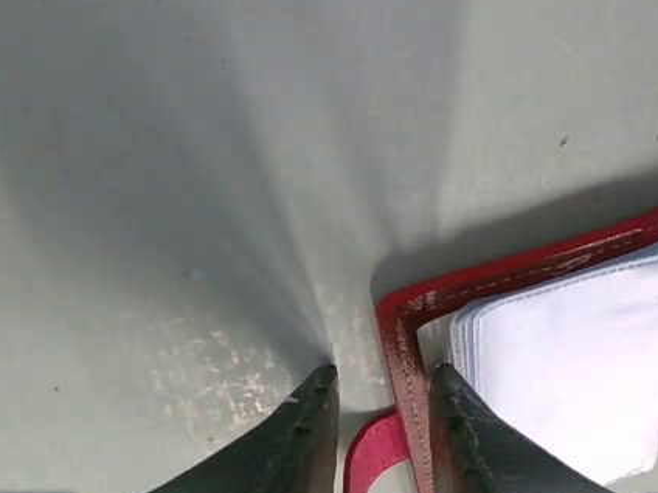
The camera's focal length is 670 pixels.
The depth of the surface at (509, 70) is 4.5 in.
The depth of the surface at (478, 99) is 4.5 in.
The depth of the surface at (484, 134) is 4.7 in.
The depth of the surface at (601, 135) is 5.0 in.
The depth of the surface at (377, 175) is 4.7 in.
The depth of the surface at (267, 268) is 5.0 in.
